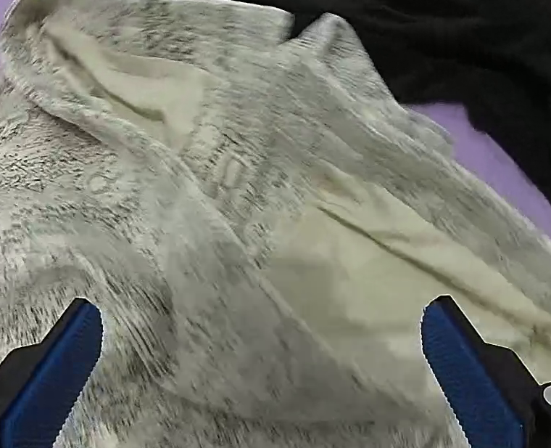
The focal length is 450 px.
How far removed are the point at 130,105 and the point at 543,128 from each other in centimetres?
34.8

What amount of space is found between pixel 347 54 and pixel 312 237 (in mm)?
139

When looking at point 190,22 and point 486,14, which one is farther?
point 486,14

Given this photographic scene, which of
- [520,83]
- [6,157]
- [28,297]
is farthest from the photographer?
[520,83]

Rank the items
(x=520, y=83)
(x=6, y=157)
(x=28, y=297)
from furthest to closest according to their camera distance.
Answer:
(x=520, y=83)
(x=6, y=157)
(x=28, y=297)

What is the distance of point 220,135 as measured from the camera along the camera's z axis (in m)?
0.274

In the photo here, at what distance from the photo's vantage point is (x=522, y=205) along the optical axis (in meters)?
0.365

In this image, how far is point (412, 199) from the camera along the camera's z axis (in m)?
0.277

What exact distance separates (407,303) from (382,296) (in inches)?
0.67

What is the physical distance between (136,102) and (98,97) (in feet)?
0.100

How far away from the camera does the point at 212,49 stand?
0.936ft

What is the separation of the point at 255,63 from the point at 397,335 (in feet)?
0.635

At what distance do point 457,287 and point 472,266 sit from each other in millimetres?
17

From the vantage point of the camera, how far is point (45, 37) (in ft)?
0.977

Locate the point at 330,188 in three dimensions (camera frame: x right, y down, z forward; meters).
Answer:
(0.035, -0.022, 0.282)

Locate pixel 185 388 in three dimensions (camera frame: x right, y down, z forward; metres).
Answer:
(-0.048, 0.089, 0.228)

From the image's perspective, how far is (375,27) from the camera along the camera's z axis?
383 millimetres

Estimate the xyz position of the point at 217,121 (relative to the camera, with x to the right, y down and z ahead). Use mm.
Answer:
(-37, -64, 276)

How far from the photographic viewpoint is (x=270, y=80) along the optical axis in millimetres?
278

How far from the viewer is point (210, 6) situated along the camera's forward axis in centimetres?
27.9

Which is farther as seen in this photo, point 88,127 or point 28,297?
point 88,127

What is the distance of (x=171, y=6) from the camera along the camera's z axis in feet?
0.918

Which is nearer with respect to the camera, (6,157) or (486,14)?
(6,157)
